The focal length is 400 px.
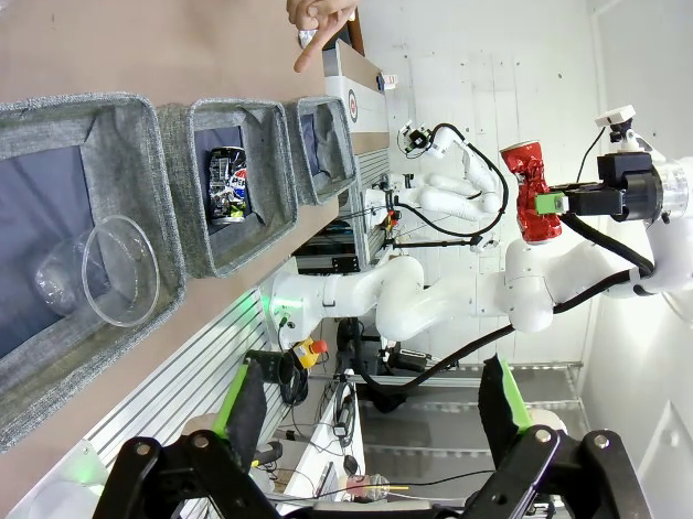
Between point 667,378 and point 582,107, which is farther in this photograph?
point 582,107

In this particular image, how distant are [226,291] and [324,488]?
0.79 m

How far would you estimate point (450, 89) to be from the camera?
350.5 centimetres

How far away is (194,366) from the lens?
0.74 metres

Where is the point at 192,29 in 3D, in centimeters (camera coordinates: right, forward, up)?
(-23.2, 50.4, 34.9)

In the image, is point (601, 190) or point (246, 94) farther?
point (246, 94)

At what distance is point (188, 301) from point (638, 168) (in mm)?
621

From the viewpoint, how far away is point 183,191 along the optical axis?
42.7cm

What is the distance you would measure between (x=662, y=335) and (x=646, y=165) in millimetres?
2646

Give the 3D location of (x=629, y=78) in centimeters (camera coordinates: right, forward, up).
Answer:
(230.7, 244.2, 149.5)

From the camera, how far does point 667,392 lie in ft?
6.50

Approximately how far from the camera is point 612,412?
110.18 inches

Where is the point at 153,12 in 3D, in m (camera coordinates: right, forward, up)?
(-0.257, 0.419, 0.332)

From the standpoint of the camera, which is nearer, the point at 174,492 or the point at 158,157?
the point at 174,492

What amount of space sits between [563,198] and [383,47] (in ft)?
12.16

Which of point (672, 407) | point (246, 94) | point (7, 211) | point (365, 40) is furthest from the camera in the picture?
point (365, 40)

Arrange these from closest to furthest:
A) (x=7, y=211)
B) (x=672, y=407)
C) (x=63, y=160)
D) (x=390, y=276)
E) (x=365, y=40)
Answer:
(x=7, y=211) < (x=63, y=160) < (x=390, y=276) < (x=672, y=407) < (x=365, y=40)

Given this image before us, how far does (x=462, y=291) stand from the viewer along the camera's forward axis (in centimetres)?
89.5

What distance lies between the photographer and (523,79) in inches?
129.03

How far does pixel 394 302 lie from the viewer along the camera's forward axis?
0.94 metres

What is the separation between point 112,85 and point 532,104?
3.81 metres

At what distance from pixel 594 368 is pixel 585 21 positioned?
3.44 meters

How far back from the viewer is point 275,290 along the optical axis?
104.3 centimetres
